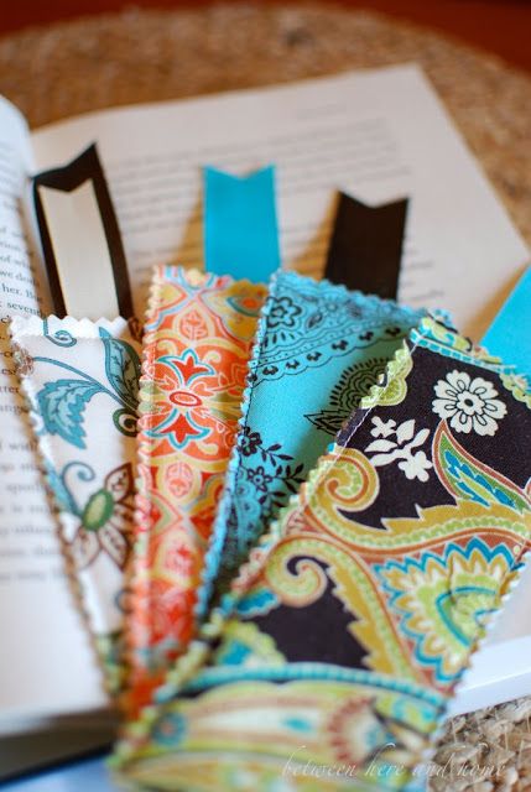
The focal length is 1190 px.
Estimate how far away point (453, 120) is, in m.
0.415
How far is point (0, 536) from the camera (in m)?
0.276
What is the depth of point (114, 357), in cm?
30.5
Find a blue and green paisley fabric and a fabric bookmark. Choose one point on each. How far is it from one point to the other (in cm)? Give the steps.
Blue and green paisley fabric: pixel (296, 402), depth ~ 29.8 cm
Fabric bookmark: pixel (183, 452), depth ~ 28.6 cm
Difference across the image ~ 3.0 cm
Depth difference = 29.8 - 28.6 = 1.2 cm
Distance = sqrt(difference across the image**2 + depth difference**2) = sqrt(3.0**2 + 1.2**2) = 3.2 cm
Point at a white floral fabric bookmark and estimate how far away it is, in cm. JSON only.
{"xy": [86, 454], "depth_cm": 28.5}
